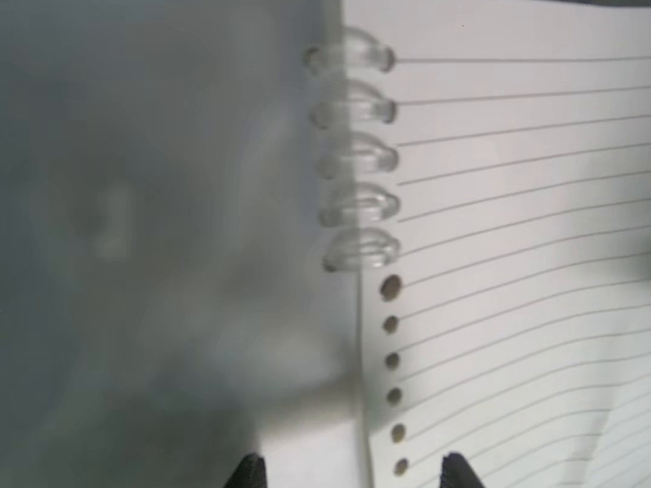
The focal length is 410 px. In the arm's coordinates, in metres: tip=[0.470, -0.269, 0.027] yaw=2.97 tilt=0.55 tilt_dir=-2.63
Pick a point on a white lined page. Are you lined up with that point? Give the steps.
White lined page: at (562, 133)
Spot straight below the gripper: (327, 430)
Offset right in the image ≈ 0.073 m
Offset up in the image ≈ 0.075 m
Image right, in the arm's axes = (cos(yaw), sin(yaw)) = (cos(2.97), sin(2.97)) = (-0.985, 0.171)
Image up, in the arm's axes = (-sin(yaw), cos(yaw)) = (-0.171, -0.985)
Move = offset right × image right + offset up × image up = 0.073 × (-0.985, 0.171) + 0.075 × (-0.171, -0.985) = (-0.085, -0.061) m
Target = tip + move = (0.470, -0.269) + (-0.085, -0.061) = (0.385, -0.330) m
Distance to move = √((-0.085)² + (-0.061)²) = 0.105 m
Lined up (within 0.02 m)? 0.105 ≥ 0.02, so no
